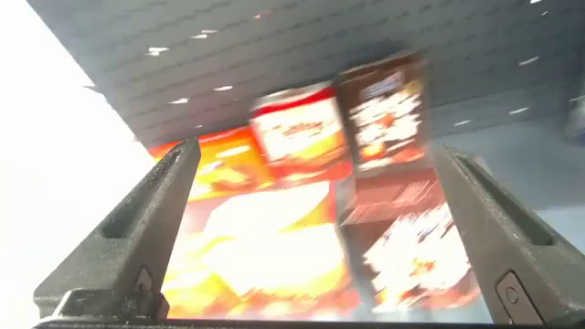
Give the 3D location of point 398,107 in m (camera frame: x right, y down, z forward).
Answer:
(0.131, -0.076, 0.372)

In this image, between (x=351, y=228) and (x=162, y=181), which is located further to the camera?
(x=351, y=228)

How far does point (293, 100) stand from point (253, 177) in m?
0.155

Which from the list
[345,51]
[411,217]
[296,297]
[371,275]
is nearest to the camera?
[411,217]

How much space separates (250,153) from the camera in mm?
444

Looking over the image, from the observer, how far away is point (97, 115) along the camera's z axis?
467 millimetres

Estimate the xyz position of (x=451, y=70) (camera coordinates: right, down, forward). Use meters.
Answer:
(0.206, -0.127, 0.389)

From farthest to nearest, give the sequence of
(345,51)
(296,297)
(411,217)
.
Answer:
(345,51)
(296,297)
(411,217)

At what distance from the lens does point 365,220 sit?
0.204m

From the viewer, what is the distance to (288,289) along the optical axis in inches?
11.35

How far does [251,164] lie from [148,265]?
0.388 m

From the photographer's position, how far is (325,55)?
38.5cm

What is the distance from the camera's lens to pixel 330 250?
23.6 centimetres

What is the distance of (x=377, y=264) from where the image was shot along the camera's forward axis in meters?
0.238

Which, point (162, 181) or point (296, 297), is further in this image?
point (296, 297)

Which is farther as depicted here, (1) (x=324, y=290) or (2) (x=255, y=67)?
(2) (x=255, y=67)

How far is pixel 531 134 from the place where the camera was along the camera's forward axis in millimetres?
408

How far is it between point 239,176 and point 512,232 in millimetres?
433

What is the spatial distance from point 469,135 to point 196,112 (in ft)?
1.341

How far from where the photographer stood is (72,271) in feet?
0.198

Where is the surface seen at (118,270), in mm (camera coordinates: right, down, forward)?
(-36, 21, 61)

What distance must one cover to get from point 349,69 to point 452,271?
0.245 meters

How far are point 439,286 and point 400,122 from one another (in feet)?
0.683
